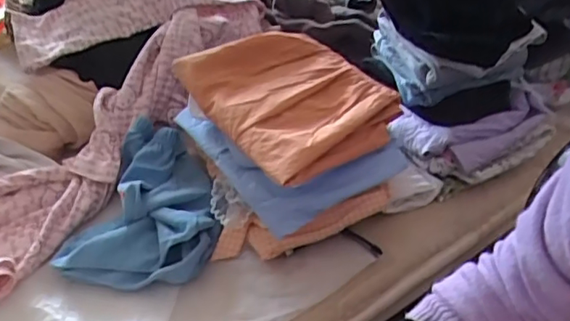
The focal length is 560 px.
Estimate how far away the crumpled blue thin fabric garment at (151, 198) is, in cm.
75.7
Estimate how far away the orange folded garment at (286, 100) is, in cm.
70.7
